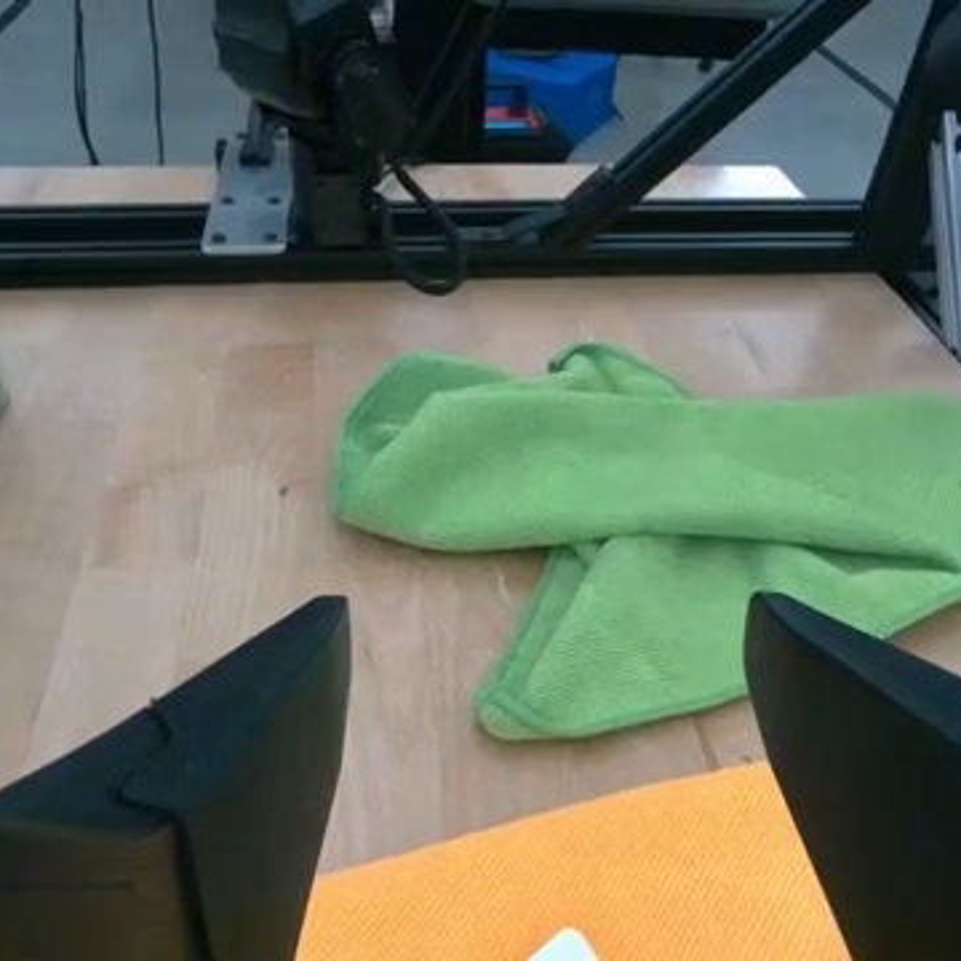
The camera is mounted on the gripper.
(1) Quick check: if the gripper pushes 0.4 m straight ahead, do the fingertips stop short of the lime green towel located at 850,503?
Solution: no
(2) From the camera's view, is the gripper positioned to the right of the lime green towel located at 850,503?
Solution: no
